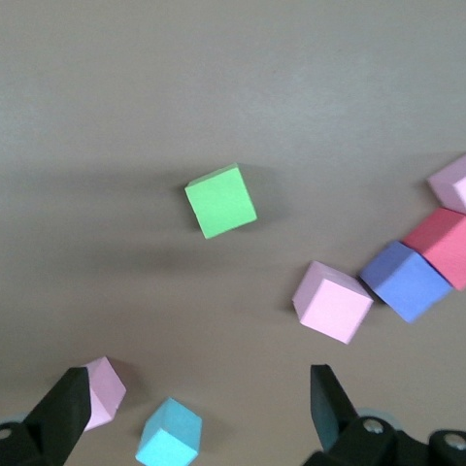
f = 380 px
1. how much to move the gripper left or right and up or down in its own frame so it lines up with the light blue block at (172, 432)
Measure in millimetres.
Left 54 mm and down 225 mm.
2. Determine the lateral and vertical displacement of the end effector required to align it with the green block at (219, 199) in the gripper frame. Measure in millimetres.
Right 7 mm and up 69 mm.
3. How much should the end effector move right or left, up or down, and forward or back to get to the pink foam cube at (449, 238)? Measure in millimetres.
Right 249 mm, up 29 mm and forward 233 mm.
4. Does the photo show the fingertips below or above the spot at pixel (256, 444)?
Above.
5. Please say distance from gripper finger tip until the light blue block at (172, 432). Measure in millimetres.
366 mm.
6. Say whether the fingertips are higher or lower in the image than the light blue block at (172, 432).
Higher.
